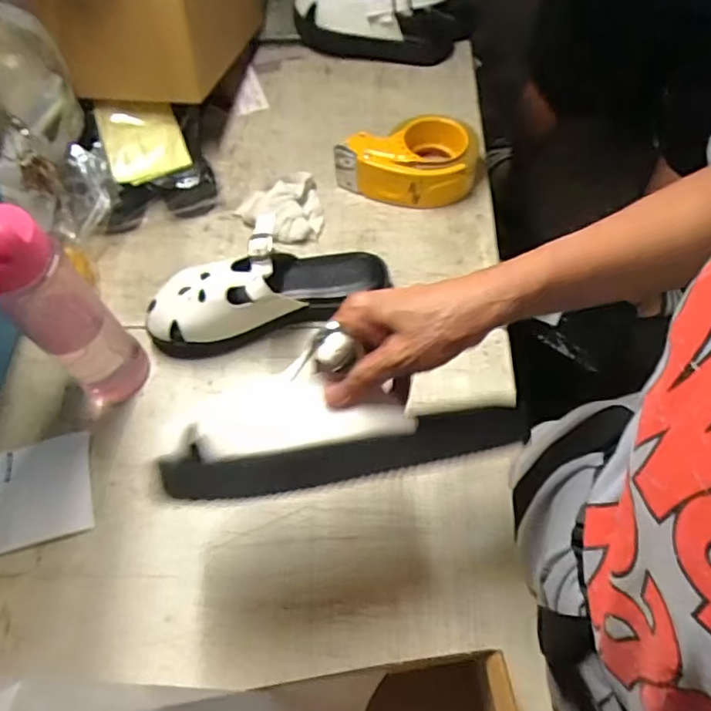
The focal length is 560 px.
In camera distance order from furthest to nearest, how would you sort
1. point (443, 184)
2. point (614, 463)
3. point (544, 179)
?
1. point (544, 179)
2. point (443, 184)
3. point (614, 463)

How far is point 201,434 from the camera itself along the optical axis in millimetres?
347

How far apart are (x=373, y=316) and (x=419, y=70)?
64.2cm

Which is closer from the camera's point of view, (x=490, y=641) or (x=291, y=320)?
(x=490, y=641)

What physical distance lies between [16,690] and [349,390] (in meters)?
0.274

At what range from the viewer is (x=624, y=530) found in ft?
0.847

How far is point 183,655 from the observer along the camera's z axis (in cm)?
46.8

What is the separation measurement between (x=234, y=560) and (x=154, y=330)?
24.0 centimetres

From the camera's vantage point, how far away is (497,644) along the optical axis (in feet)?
1.516

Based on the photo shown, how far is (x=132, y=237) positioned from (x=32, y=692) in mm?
491

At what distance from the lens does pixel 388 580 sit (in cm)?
49.2

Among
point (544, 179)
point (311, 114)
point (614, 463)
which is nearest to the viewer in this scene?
point (614, 463)

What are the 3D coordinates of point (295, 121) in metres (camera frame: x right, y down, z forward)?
(-0.084, -0.328, 0.788)

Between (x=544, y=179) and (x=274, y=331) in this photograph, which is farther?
(x=544, y=179)

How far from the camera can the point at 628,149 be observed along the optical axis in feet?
4.893

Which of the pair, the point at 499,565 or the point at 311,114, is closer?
the point at 499,565

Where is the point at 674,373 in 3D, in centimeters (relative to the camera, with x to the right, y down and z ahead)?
(12.5, 0.7, 22.1)

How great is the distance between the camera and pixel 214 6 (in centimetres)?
83.4

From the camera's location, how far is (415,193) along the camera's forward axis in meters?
0.670

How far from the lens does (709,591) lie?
204mm

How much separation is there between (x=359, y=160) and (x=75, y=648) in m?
0.565

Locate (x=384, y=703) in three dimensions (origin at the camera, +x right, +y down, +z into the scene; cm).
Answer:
(2.2, 26.6, 43.0)

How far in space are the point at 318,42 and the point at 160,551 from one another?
28.84 inches
